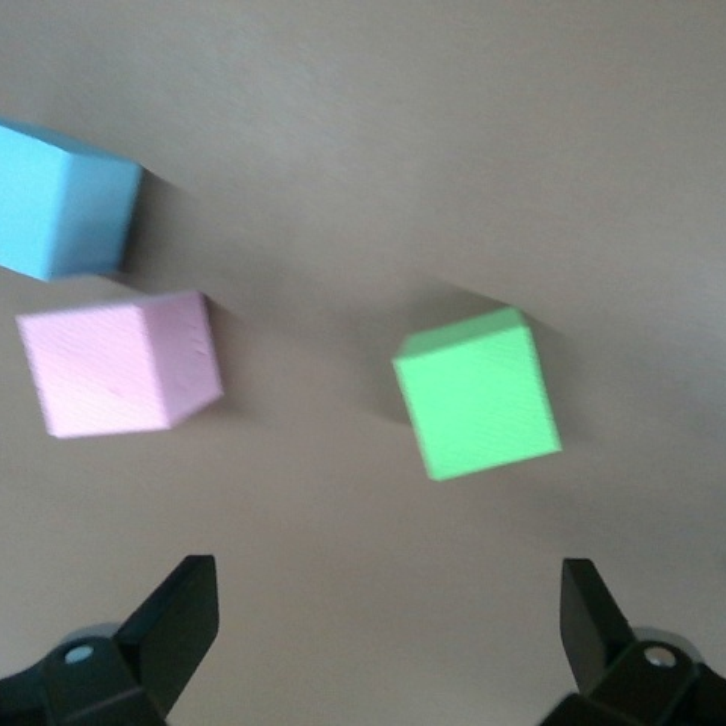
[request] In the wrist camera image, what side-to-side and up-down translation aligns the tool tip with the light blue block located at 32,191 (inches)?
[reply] 6.5 inches to the left, 5.2 inches up.
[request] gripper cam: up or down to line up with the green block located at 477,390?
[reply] Up.
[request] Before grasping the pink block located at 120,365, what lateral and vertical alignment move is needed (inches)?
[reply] 5.2 inches to the left, 2.1 inches up.
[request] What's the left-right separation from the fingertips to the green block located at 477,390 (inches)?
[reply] 1.3 inches to the right.
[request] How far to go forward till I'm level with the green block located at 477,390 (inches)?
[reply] 4.1 inches.
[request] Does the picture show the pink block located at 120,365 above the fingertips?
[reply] Yes.
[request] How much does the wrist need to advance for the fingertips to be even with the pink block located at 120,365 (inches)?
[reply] 4.5 inches.
